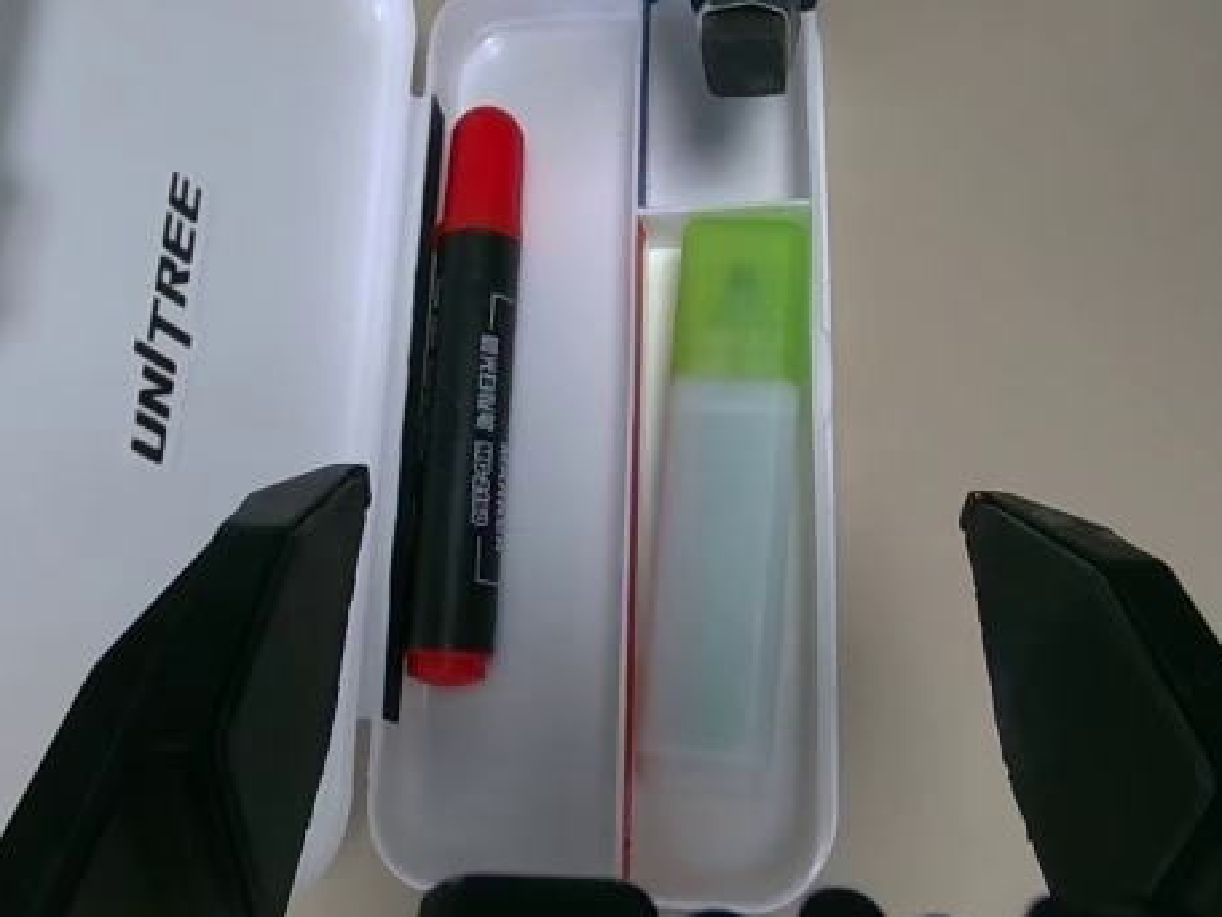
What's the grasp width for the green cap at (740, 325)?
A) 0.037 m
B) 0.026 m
B) 0.026 m
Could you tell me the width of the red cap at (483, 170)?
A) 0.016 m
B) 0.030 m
A) 0.016 m
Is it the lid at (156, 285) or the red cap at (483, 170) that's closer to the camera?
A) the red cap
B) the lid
B) the lid
